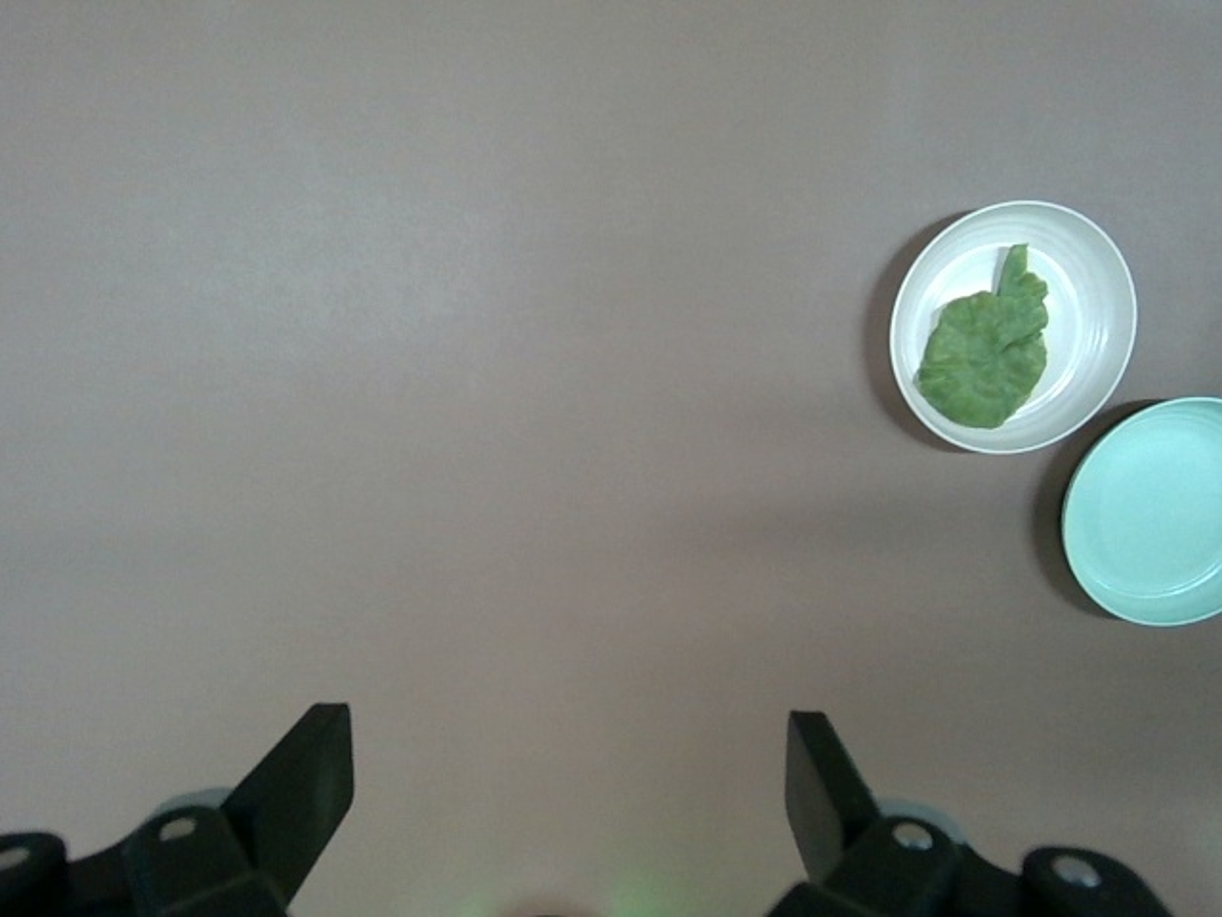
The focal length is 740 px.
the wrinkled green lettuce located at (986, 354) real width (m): 0.123
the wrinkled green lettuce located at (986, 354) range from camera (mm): 596
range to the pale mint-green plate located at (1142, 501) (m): 0.630
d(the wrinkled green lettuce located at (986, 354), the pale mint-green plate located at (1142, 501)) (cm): 19.8
